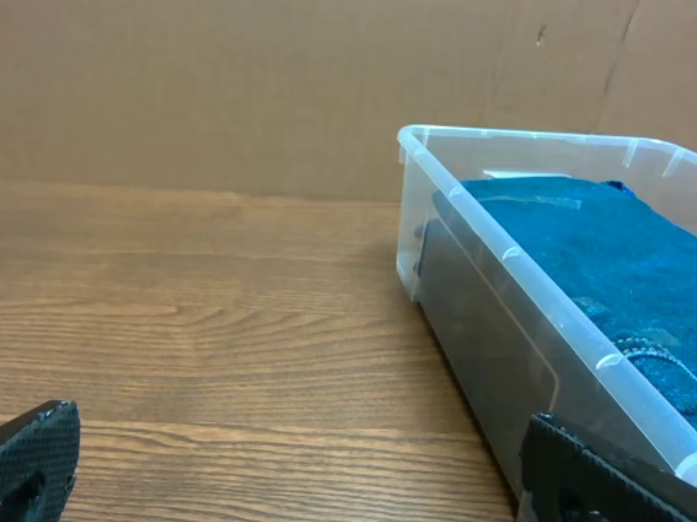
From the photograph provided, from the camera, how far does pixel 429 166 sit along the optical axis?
354 millimetres

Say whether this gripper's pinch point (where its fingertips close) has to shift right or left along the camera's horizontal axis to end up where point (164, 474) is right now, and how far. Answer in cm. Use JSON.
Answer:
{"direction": "left", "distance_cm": 9.4}

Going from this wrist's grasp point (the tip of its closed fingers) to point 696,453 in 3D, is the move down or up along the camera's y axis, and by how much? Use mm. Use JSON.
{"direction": "down", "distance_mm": 22}

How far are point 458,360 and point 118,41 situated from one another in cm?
49.2

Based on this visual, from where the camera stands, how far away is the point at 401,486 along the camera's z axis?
273 mm

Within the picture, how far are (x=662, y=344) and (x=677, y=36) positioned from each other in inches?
20.21

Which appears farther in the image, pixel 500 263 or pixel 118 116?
pixel 118 116

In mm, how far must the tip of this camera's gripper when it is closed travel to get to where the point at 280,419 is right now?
220

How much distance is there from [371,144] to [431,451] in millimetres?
404

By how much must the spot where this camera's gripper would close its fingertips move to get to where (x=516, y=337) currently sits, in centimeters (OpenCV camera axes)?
(9.8, 0.7, 16.6)

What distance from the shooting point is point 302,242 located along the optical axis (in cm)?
50.9

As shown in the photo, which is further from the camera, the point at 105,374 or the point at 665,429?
the point at 105,374

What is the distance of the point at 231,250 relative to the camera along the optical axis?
1.570 feet

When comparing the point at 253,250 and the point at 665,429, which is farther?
the point at 253,250

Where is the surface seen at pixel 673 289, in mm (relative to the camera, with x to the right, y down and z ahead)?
(179, 16, 277)

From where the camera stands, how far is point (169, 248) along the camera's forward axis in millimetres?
466

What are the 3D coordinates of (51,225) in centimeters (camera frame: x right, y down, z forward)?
(-31.9, -3.8, 47.7)

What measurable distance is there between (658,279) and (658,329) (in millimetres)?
54

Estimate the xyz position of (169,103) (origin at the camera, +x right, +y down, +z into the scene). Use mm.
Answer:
(-215, -189, 547)

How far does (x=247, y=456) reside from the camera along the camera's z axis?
27.4cm

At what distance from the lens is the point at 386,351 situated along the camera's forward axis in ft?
1.227

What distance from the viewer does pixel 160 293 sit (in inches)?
15.70

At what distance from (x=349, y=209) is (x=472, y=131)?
0.198 meters

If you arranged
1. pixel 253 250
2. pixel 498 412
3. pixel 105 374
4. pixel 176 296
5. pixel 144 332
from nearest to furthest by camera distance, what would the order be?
pixel 498 412 → pixel 105 374 → pixel 144 332 → pixel 176 296 → pixel 253 250

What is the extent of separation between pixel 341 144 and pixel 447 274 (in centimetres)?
29.8

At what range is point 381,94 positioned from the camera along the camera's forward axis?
1.873 feet

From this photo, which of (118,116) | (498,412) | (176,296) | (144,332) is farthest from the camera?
(118,116)
